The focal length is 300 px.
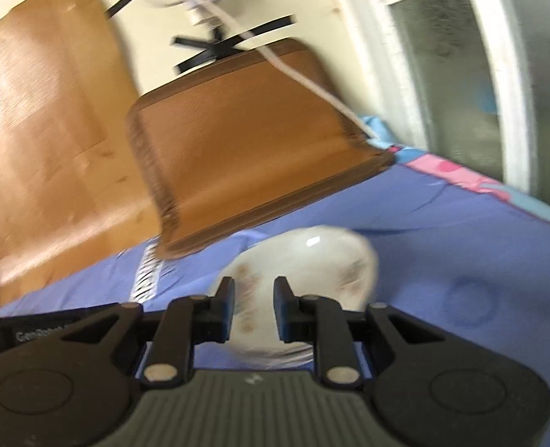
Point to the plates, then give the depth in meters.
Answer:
(301, 264), 0.226 meters

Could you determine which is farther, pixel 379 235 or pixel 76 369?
pixel 379 235

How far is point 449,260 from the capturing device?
0.649 ft

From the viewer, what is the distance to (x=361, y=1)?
44.4 centimetres

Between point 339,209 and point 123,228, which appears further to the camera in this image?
point 123,228

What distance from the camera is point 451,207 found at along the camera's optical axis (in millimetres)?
249

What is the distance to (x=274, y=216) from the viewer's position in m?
0.37

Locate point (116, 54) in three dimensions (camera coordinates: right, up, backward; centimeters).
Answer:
(-26.6, 28.9, -41.5)

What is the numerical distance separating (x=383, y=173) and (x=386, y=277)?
0.646ft

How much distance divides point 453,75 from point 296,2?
12.19 inches

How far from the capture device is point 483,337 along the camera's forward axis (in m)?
0.14

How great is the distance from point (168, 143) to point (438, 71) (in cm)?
46.9

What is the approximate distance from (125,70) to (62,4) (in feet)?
0.66

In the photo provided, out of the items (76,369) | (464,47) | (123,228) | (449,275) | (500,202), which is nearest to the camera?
(76,369)

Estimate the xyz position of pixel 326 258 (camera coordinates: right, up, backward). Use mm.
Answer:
(36, -24, -216)

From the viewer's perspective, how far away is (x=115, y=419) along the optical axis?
0.04 m

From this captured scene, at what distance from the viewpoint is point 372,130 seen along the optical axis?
52.7 centimetres

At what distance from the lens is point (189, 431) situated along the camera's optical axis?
1.60 inches
